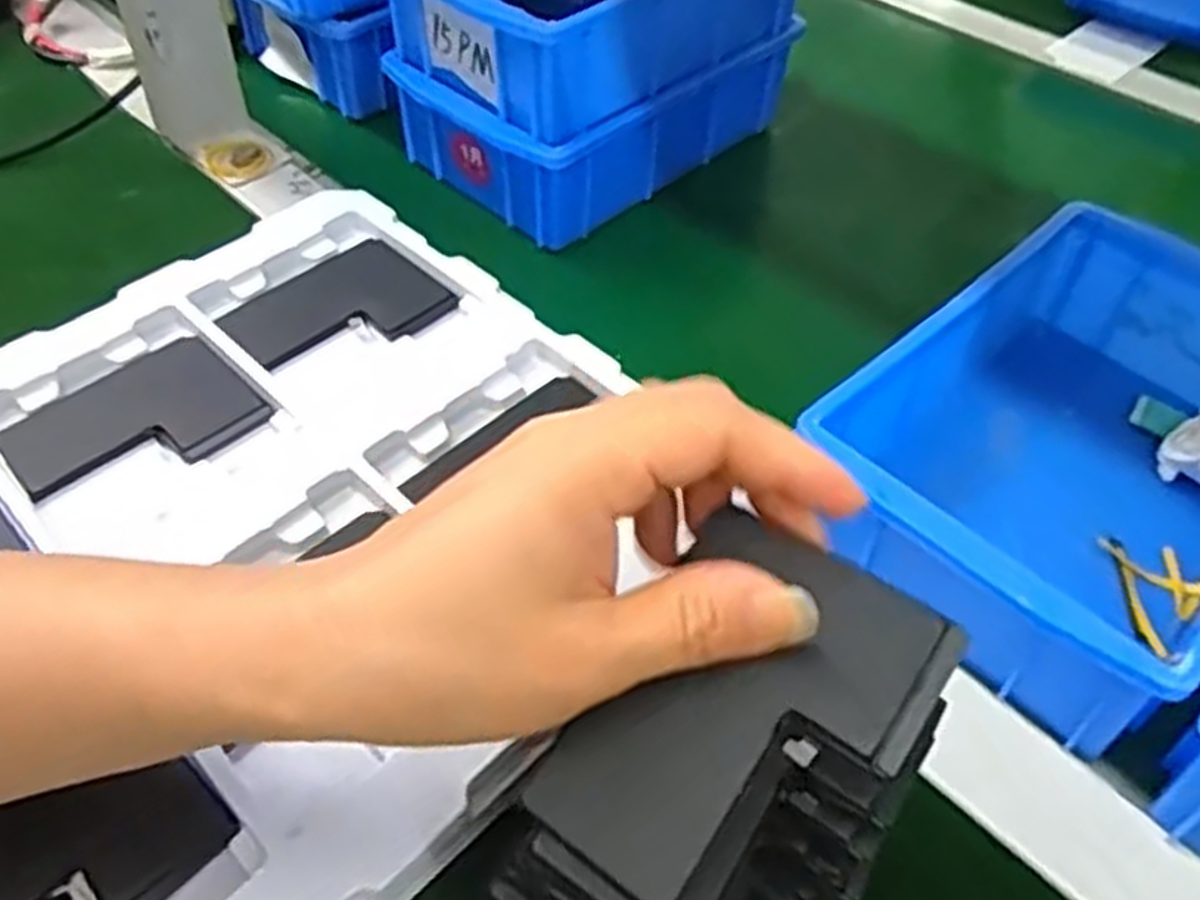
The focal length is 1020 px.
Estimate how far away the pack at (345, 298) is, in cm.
46.6
